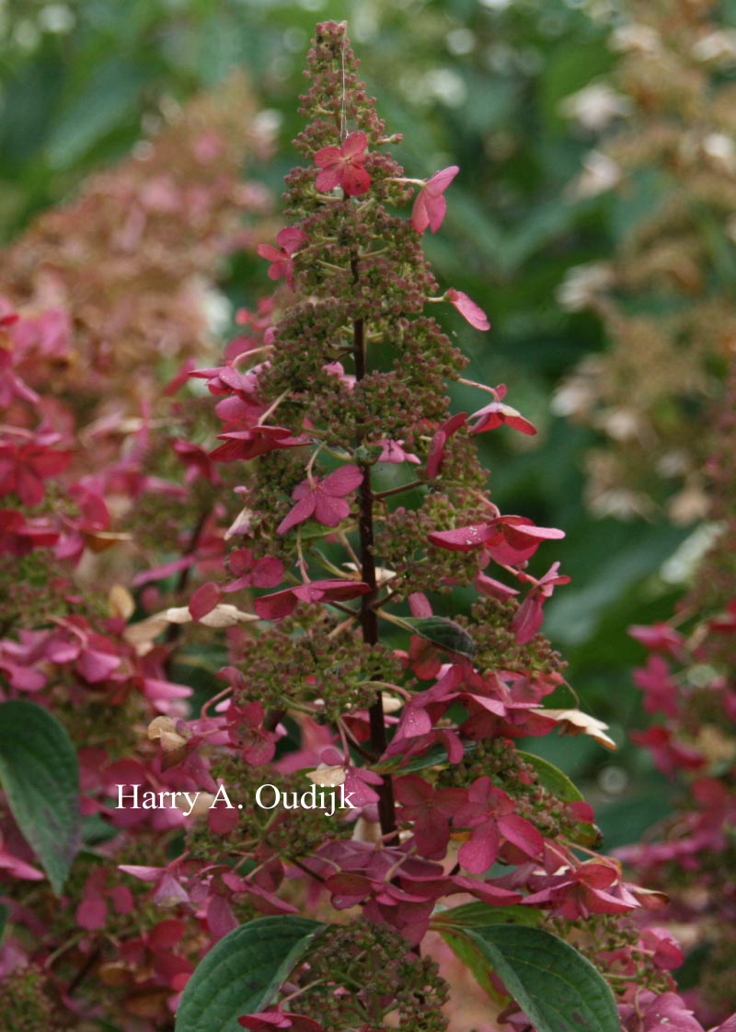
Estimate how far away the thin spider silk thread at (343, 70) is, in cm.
145.7
